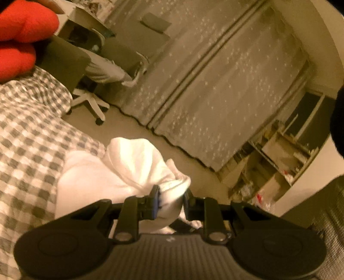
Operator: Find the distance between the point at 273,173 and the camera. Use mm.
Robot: Looks like 1607 mm.
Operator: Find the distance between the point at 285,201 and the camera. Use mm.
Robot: Looks like 1386 mm.
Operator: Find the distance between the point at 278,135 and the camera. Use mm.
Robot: Looks like 1962 mm.
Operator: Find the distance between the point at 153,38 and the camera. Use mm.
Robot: Looks like 1170 mm.
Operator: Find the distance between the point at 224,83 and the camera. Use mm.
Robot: Looks like 1660 mm.
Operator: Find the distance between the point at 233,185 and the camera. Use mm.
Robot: Looks like 2119 mm.
